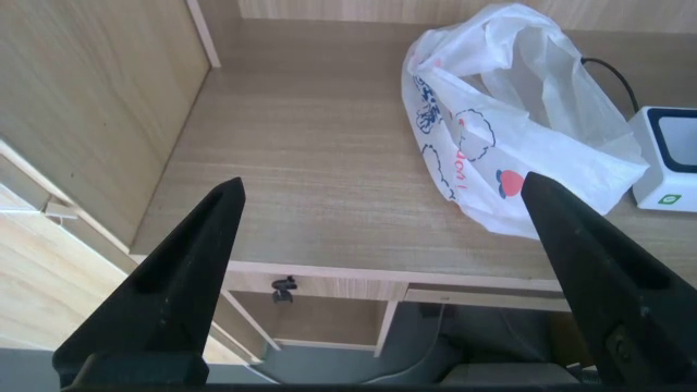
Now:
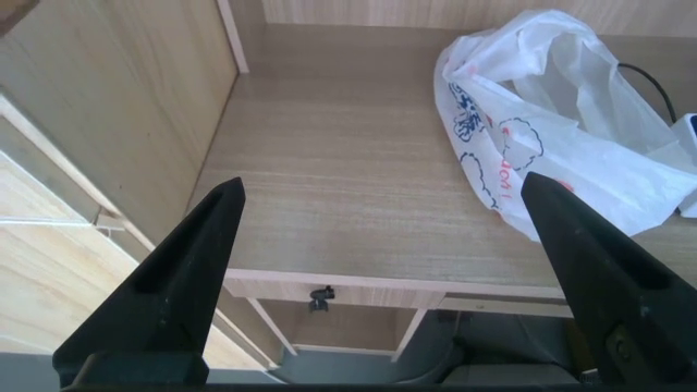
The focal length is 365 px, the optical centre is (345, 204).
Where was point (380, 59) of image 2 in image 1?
[352, 54]
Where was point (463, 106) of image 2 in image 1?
[425, 98]
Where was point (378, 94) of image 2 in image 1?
[348, 88]
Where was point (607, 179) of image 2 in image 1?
[554, 168]
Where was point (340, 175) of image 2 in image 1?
[304, 168]
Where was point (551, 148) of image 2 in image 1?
[503, 139]
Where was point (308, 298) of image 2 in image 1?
[272, 289]
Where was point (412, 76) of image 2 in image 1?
[382, 71]
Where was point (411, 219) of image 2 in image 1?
[371, 210]
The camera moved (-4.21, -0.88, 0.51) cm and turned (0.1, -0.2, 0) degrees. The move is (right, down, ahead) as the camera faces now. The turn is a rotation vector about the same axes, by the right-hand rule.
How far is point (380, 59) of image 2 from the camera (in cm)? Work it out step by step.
Match in image 1: (352, 54)
Lens distortion: small
Without the rotation = (352, 54) rotated by (-0.1, 0.2, 0) degrees = (353, 55)
Shift in x = 353 - 380 = -27 px
Pixels from centre = 353 - 345 = 8 px
Depth = (focal length * move right - pixels from centre * move ahead) / shift = (365 * (-4.21) - 8 * 0.51) / (-27) = (-1536.65 - 4.08) / (-27) = -1540.73 / (-27) = 57.1 cm
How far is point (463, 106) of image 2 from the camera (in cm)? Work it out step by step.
Match in image 1: (425, 98)
Lens distortion: small
Without the rotation = (425, 98) rotated by (-0.1, 0.2, 0) degrees = (426, 99)
Shift in x = 426 - 463 = -37 px
Pixels from centre = 426 - 345 = 81 px
Depth = (focal length * move right - pixels from centre * move ahead) / shift = (365 * (-4.21) - 81 * 0.51) / (-37) = (-1536.65 - 41.31) / (-37) = -1577.96 / (-37) = 42.6 cm
